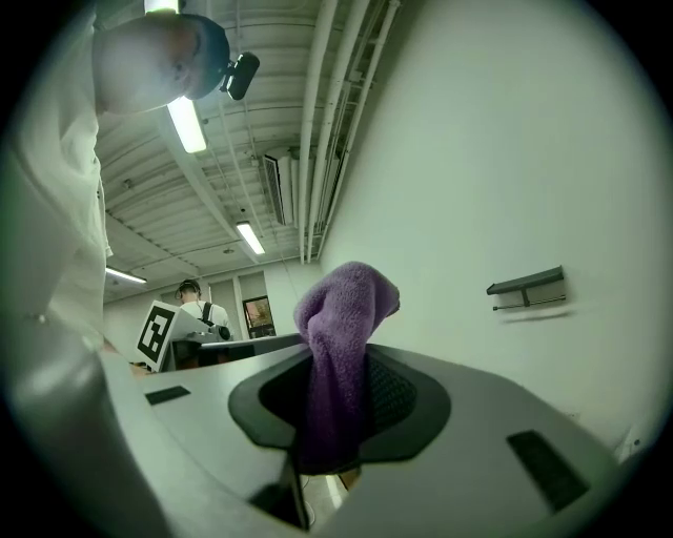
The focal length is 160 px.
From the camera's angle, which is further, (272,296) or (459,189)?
(272,296)

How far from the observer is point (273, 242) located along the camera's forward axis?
333.0cm

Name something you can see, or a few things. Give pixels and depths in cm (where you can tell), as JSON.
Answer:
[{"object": "purple cloth", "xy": [342, 316], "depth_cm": 9.4}, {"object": "wall-mounted holder", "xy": [525, 286]}]

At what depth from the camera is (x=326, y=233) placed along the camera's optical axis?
2.901m

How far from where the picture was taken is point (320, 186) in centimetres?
170.5

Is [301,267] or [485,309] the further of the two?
[301,267]

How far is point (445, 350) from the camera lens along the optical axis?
82.1 centimetres

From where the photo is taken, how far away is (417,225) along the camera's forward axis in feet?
2.883

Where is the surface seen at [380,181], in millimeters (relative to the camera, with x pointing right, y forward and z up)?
(314, 1111, 656)

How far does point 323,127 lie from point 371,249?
1150mm

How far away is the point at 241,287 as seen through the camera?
3899mm

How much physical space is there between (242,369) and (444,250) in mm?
915

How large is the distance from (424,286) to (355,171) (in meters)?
1.204

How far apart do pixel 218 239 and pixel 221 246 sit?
0.159m

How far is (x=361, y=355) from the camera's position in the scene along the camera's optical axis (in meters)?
0.087

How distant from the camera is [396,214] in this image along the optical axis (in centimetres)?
104.1

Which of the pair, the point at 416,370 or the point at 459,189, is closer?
the point at 416,370

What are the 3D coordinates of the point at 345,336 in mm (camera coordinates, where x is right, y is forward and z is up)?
(4, 89, -41)
